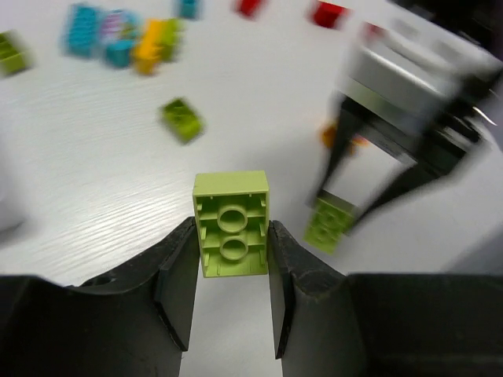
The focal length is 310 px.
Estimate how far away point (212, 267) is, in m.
0.151
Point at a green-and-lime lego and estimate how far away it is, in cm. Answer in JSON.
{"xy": [231, 200], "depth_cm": 13.5}
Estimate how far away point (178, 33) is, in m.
0.424
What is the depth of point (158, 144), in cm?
36.6
